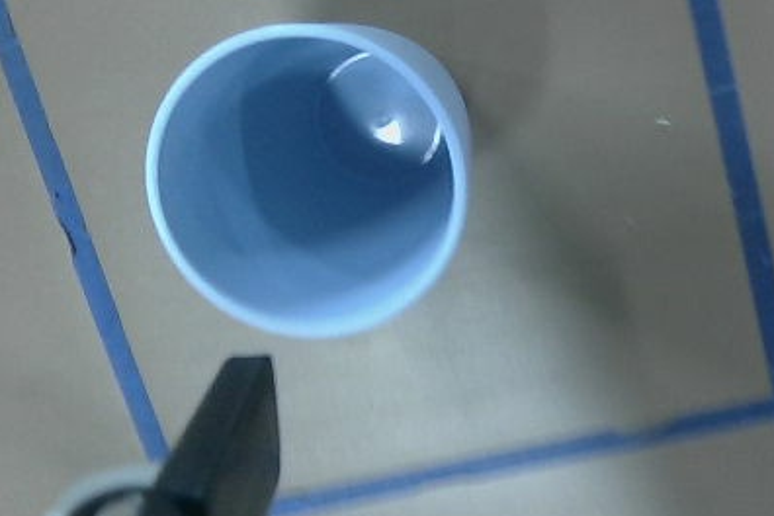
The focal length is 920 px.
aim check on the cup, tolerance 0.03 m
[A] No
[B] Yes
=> [A]
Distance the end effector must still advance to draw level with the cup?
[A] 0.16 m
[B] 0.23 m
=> [A]
